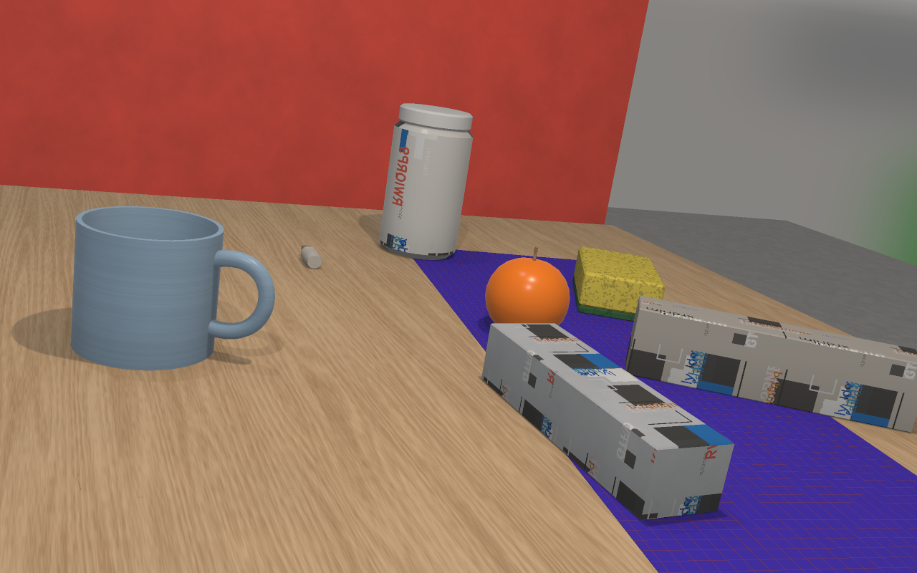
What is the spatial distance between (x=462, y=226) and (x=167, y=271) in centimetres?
55.9

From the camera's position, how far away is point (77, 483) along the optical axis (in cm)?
40.0

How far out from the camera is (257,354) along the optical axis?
1.889ft

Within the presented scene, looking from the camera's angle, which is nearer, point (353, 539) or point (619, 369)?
point (353, 539)

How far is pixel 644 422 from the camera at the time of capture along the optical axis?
0.461 metres

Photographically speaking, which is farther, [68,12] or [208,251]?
[68,12]

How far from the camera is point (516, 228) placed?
108.3 cm

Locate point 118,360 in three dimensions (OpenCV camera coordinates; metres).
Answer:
(-0.193, 0.042, 0.523)

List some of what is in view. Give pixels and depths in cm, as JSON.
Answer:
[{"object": "box", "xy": [608, 421], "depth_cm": 46.8}, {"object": "jar", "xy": [426, 181], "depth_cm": 84.4}]

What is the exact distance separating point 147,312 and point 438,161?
38.1cm

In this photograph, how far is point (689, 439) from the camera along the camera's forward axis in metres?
0.450

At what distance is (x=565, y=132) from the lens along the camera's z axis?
1171 millimetres

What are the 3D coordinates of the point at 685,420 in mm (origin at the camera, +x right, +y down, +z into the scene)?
(117, 69, 473)

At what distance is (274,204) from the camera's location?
3.300ft

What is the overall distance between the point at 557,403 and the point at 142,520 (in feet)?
0.752

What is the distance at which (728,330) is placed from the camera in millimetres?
624

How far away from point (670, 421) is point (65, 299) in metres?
0.406

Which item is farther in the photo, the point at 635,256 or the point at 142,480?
the point at 635,256
